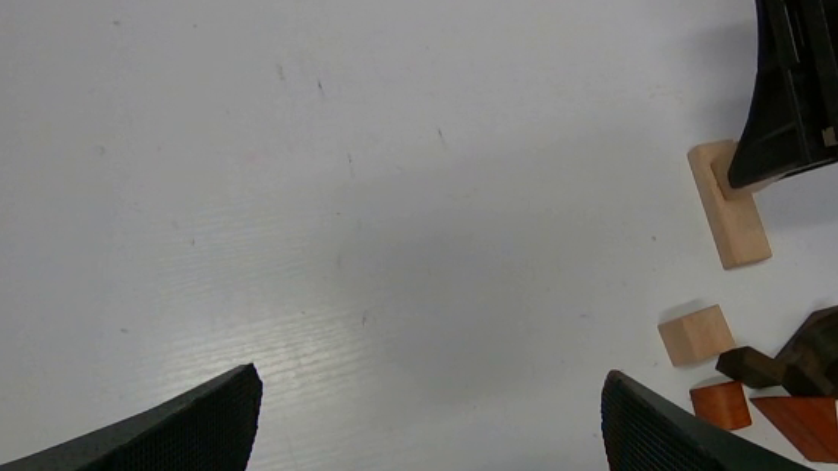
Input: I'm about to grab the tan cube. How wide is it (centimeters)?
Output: approximately 4.0 cm
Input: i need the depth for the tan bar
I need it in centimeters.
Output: approximately 40.7 cm
